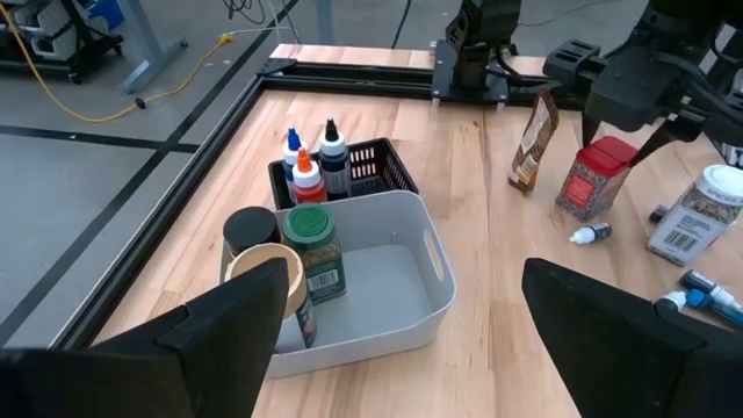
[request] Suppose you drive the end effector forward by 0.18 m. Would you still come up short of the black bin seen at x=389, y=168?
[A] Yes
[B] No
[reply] [A]
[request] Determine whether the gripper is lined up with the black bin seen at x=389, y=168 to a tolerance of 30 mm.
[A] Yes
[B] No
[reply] [B]
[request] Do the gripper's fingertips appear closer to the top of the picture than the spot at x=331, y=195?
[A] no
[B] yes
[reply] [A]
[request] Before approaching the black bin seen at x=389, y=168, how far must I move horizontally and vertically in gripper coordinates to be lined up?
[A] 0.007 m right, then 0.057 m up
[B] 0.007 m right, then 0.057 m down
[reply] [B]
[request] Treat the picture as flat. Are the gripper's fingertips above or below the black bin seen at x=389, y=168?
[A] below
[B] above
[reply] [A]
